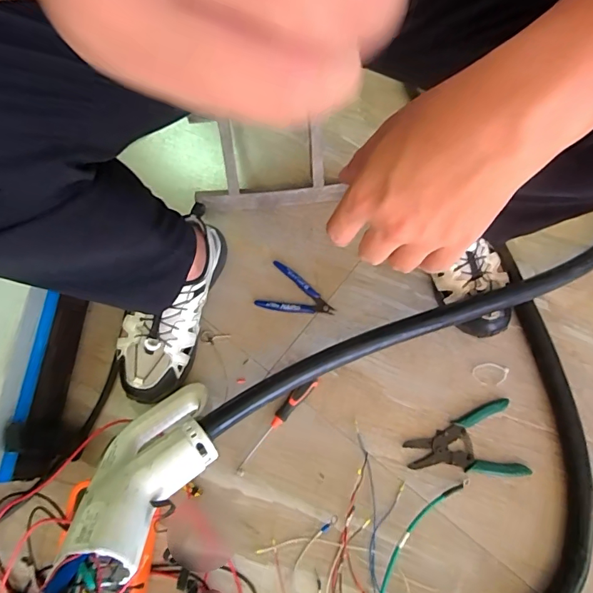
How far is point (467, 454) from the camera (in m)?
0.590
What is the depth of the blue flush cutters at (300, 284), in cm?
67.1
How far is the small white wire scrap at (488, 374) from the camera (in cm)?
64.3
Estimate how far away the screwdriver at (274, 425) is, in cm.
60.8
